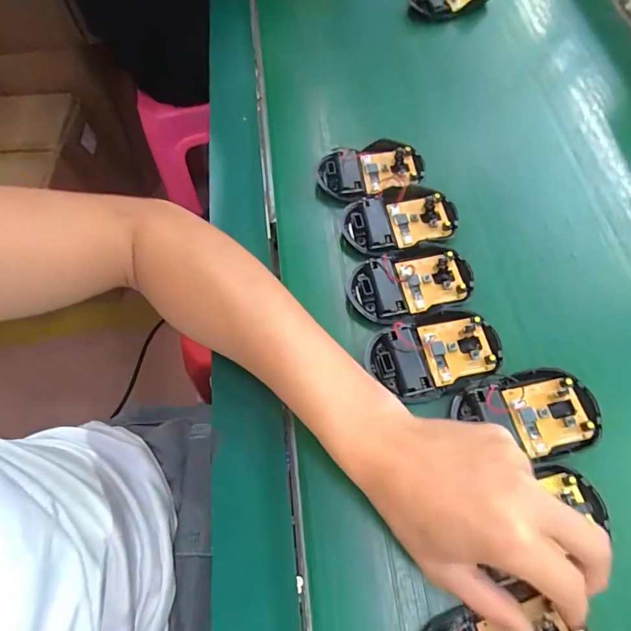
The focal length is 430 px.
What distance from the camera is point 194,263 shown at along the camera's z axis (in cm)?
28.7

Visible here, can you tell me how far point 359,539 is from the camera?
0.872ft

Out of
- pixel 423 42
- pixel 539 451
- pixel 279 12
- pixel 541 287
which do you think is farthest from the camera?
pixel 279 12

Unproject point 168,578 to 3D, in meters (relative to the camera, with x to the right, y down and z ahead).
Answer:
(-0.132, 0.236, 0.381)

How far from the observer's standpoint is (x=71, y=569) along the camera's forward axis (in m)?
0.287

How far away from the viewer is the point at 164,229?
29.2 cm

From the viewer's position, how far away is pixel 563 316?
343 mm

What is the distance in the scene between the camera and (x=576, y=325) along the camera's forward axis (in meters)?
0.342

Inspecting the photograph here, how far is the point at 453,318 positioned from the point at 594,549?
16.2cm

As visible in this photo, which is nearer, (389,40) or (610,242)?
(610,242)

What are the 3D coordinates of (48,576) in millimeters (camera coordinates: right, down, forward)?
(-166, 163, 265)

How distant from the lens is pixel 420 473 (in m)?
0.217

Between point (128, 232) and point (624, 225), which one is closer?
point (128, 232)

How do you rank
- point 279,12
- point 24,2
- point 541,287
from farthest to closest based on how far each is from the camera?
point 24,2, point 279,12, point 541,287

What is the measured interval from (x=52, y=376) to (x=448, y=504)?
118.1 cm

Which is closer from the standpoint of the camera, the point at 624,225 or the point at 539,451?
the point at 539,451

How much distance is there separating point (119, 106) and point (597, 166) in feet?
3.720

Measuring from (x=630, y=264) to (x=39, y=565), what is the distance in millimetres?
469

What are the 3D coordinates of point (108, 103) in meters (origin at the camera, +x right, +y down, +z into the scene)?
(-0.540, -0.552, 1.112)

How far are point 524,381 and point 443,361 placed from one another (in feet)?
0.183

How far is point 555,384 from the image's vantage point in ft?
0.962

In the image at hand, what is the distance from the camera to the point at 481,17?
1.664 feet
